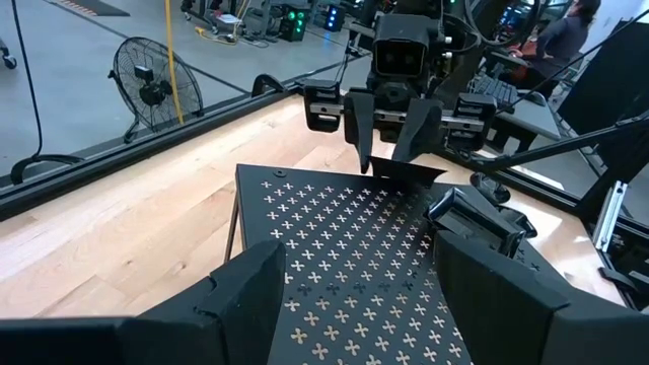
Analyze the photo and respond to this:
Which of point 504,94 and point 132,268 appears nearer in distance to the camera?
point 132,268

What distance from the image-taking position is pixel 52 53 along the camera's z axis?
253.1 centimetres

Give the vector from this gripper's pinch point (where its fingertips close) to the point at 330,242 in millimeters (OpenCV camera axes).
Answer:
(-8, 17, 95)

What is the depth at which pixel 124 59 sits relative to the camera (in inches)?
66.61

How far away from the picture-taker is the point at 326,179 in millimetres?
262

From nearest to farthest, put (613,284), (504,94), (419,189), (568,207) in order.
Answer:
(419,189), (613,284), (568,207), (504,94)

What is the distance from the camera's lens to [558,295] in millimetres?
62

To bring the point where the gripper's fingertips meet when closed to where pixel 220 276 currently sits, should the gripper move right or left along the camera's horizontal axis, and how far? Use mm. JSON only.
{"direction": "left", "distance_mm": 34}

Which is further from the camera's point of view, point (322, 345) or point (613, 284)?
point (613, 284)

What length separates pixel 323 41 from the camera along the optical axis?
543.7 centimetres

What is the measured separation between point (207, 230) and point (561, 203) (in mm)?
755

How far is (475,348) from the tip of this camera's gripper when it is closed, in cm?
4.4

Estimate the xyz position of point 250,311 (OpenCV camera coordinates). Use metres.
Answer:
(-0.017, 0.028, 0.073)

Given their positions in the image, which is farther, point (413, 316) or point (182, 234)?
point (182, 234)

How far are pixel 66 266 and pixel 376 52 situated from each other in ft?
1.140

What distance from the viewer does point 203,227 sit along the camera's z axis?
38.8 cm

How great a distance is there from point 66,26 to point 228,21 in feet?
5.975

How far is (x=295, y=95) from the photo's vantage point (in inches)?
32.24

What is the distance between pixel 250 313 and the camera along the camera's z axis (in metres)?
0.073

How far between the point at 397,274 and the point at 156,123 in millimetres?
1964

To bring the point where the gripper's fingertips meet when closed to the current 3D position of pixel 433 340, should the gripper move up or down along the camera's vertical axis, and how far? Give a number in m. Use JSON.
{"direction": "down", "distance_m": 0.060}

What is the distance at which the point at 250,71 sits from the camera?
3.507 m

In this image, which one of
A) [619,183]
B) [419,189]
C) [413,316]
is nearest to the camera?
[413,316]

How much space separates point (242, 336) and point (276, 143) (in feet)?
1.794

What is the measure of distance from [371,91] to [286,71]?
12.243ft

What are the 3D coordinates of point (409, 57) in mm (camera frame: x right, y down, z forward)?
(74, -116, 295)

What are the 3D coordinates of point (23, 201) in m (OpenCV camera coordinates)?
(-0.313, 0.016, 0.335)
